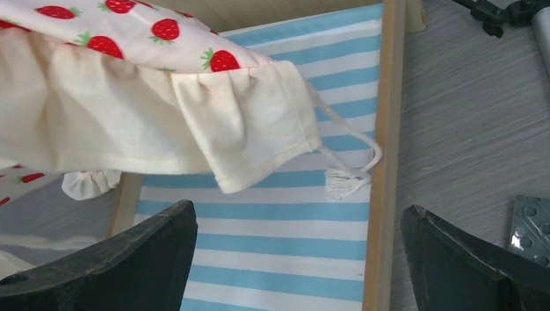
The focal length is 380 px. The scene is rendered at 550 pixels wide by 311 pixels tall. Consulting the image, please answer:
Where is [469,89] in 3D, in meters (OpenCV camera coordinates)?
(0.243, -0.083, 0.457)

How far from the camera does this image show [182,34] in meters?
0.237

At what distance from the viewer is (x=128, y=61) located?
9.11 inches

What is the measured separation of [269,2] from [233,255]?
32.1 cm

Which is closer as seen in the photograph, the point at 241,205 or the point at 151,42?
the point at 151,42

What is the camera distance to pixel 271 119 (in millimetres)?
238

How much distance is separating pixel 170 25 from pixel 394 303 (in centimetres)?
37.1

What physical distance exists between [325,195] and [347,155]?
50mm

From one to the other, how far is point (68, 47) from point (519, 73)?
18.17 inches

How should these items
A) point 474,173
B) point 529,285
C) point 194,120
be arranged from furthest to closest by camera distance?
point 474,173, point 194,120, point 529,285

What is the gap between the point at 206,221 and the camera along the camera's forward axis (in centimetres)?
48.3

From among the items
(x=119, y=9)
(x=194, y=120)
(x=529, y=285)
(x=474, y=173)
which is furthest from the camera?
(x=474, y=173)

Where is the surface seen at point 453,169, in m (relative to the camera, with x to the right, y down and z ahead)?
(0.214, 0.016, 0.438)

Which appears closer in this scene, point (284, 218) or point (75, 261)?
point (75, 261)

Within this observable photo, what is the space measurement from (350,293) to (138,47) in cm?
28.4

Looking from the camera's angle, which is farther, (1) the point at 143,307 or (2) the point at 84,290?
(1) the point at 143,307

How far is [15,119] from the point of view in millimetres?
218

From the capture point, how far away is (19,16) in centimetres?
21.8

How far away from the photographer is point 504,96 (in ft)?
1.424

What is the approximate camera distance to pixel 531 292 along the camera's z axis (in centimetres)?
6.1

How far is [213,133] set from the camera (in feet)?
0.732

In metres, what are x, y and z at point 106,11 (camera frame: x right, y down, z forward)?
(-0.100, -0.086, 0.239)

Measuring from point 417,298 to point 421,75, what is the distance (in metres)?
0.426
